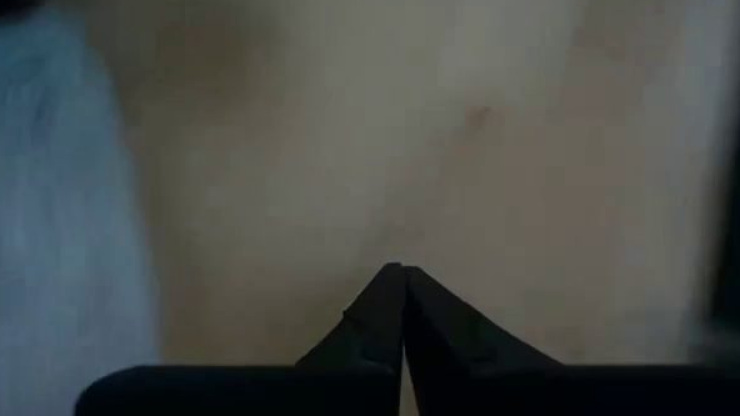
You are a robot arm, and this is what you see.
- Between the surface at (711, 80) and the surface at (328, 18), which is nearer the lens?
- the surface at (328, 18)
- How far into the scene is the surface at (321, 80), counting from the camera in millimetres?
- 139 millimetres
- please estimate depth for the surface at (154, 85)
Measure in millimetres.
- 125 millimetres
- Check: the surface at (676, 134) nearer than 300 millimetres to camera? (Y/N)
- Y
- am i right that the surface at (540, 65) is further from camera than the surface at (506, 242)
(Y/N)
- Y
